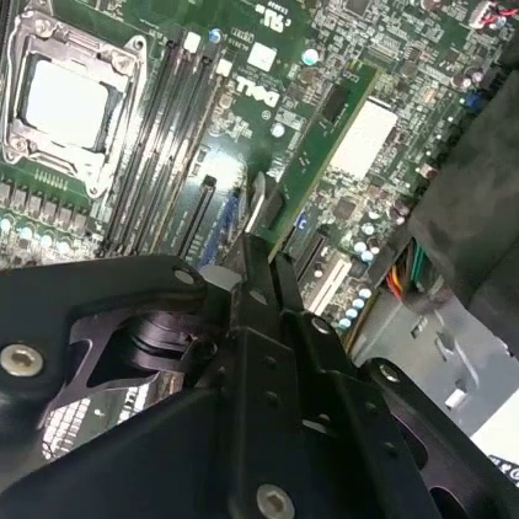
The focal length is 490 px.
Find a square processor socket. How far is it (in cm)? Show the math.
Pixel: (75, 85)
Opposite edges: (51, 168), (84, 33)
Span in pixels = √((84 - 51)² + (168 - 33)²) = 139 px
Real span ≈ 8.2 cm
Depth = focal length · real span / span in pixels = 490 · 8.2 / 139 = 28.9 cm
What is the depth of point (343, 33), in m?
0.27
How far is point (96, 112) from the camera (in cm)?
28.7
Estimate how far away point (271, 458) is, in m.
0.07
